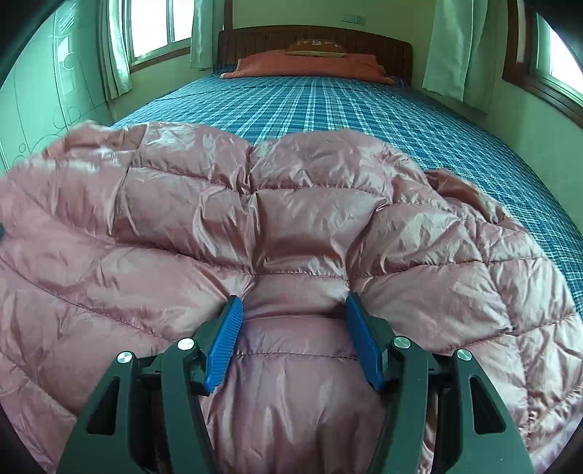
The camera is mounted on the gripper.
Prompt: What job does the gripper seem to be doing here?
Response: Handling a puffy quilted item over a bed

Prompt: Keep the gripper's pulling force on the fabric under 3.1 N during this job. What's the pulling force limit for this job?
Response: 3.1 N

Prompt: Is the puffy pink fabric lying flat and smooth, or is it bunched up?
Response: Bunched up and wrinkled

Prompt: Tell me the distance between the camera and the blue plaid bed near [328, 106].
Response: 44.6 cm

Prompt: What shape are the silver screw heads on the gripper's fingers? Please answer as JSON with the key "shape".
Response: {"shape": "round"}

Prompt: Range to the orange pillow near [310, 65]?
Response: 102.0 cm

